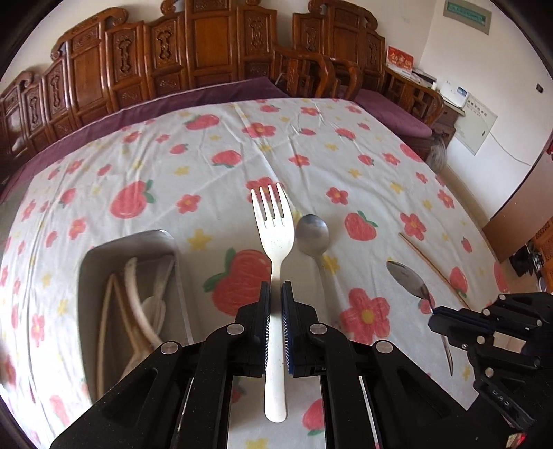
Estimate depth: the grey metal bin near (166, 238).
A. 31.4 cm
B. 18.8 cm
B
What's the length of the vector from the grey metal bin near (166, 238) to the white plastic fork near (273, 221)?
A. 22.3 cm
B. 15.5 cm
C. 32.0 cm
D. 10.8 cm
D
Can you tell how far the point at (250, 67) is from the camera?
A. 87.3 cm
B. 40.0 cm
A
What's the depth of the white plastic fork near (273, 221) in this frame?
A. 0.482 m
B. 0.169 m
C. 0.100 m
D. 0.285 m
B
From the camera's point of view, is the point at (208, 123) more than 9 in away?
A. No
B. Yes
B
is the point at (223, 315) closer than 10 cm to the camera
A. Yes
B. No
B
